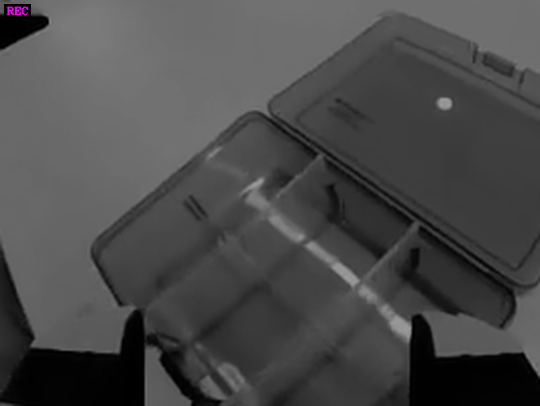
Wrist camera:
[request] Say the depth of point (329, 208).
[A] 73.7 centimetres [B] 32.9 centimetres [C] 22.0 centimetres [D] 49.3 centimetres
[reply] C
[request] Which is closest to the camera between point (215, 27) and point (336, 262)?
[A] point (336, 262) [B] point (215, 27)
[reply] A
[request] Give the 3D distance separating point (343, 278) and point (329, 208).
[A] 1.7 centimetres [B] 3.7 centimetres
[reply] B
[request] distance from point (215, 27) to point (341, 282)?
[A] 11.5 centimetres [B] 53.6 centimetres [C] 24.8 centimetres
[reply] C
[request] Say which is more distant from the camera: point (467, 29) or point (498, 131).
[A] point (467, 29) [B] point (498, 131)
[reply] A
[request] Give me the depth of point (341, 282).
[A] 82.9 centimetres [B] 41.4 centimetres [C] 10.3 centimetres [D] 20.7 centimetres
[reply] D
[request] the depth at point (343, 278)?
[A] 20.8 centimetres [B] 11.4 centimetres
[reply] A
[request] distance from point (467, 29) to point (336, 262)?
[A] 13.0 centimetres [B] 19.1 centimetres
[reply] B
